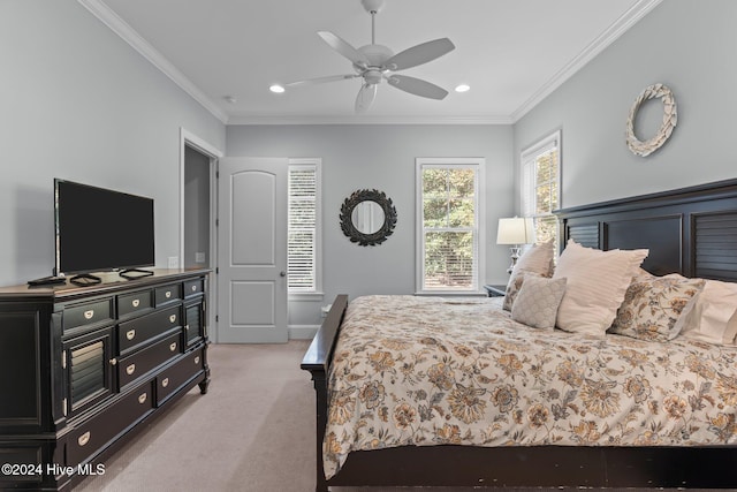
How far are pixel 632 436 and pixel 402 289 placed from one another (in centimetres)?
337

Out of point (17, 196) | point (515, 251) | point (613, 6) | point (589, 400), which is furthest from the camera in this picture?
point (515, 251)

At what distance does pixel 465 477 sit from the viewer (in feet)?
5.57

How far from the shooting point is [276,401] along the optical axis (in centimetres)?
296

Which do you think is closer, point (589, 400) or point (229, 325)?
point (589, 400)

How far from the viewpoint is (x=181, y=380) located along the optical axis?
277cm

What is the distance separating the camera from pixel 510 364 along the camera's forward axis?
5.46ft

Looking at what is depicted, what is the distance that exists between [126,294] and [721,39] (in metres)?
3.60

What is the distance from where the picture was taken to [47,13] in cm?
217

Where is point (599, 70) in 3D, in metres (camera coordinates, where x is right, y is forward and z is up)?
(1.89, 3.06, 1.43)

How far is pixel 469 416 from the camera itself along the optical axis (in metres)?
1.64

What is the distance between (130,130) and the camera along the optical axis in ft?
9.59

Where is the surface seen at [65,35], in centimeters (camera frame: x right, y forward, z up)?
(-187, 230, 130)

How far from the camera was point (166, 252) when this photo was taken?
3369 millimetres

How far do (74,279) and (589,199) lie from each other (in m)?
3.76

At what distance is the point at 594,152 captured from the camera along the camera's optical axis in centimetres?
313

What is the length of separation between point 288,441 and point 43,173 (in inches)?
84.4

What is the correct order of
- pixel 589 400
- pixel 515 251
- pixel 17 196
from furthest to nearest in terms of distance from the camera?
pixel 515 251 → pixel 17 196 → pixel 589 400

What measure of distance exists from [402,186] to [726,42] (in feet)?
10.7

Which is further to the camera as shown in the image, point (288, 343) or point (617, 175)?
point (288, 343)

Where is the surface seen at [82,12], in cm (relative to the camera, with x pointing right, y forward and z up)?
(-186, 244, 152)

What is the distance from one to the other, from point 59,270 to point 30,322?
35 centimetres
